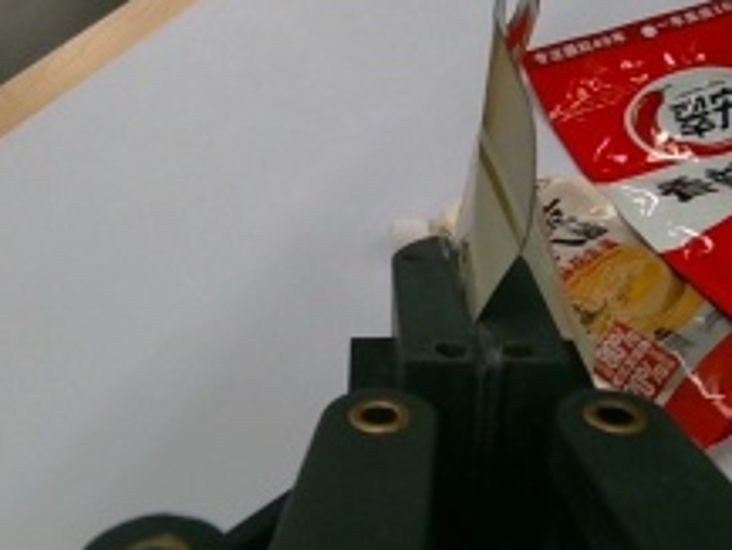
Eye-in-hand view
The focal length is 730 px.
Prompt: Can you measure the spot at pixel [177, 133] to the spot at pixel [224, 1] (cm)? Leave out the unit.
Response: 14.3

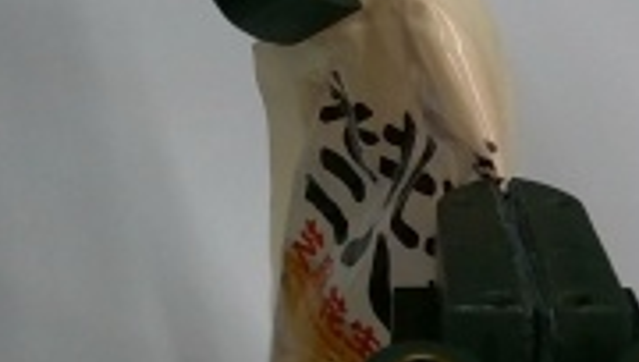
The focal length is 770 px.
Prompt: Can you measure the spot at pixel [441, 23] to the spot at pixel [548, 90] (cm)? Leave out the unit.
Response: 24.4

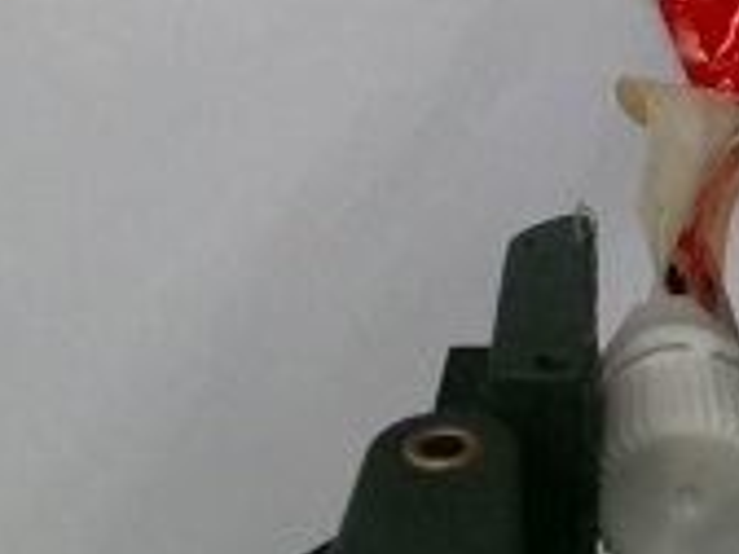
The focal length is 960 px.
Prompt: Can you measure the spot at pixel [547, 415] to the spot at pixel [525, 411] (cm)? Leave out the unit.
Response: 0.2

